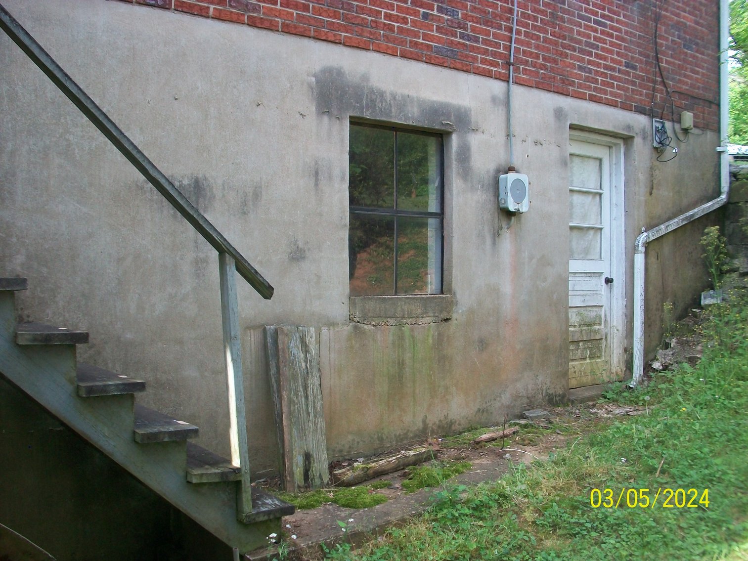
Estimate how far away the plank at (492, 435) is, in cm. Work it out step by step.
Opposite edges: (471, 441), (518, 430)
True size: about 30.1 cm
Apparent size = sqrt((518 - 471)^2 + (441 - 430)^2) = 48 px
Focal length: about 730 px
Distance = focal length * true size / apparent size = 730 * 30.1 / 48 = 457.8 cm
